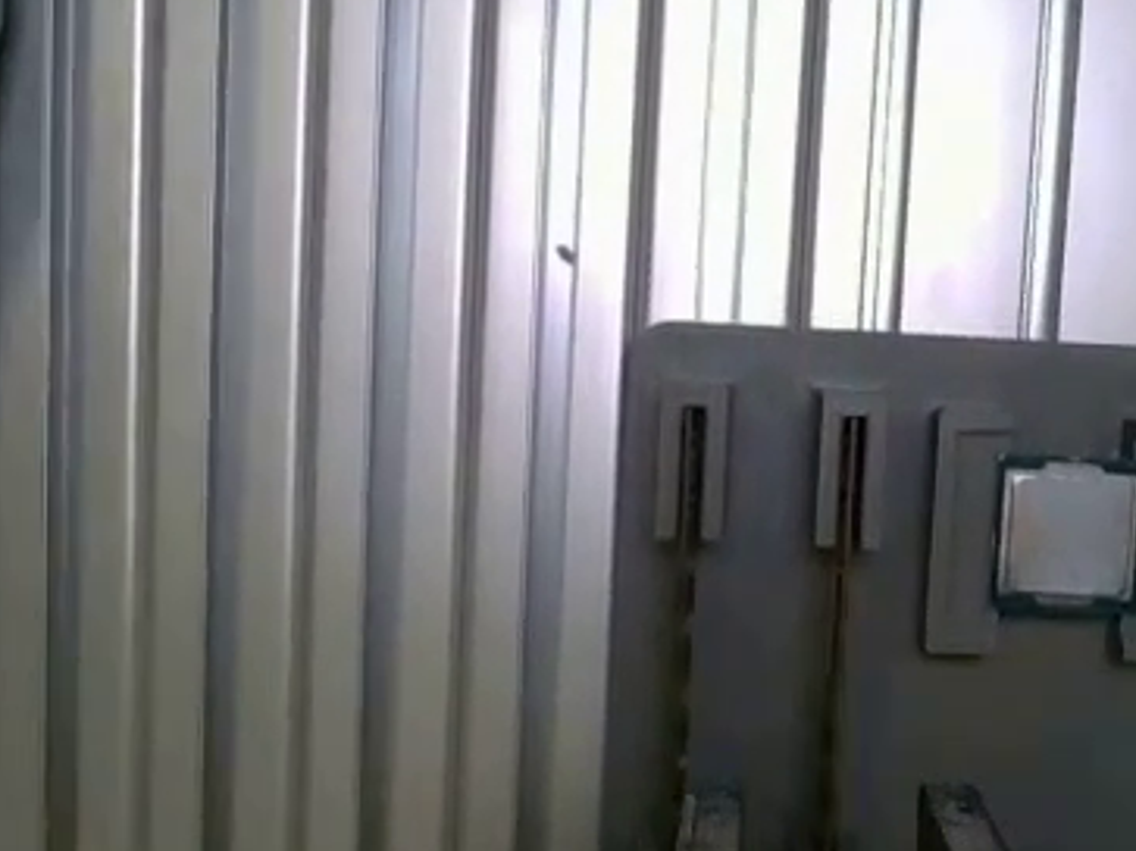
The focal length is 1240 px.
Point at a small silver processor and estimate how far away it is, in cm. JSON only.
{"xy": [1068, 533], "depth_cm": 28.8}
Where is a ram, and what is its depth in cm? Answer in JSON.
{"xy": [834, 736], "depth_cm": 29.8}
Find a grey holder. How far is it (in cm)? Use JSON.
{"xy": [743, 658], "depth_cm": 30.0}
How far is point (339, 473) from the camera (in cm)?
30.3
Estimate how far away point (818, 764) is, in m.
0.302
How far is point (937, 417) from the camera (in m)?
0.292
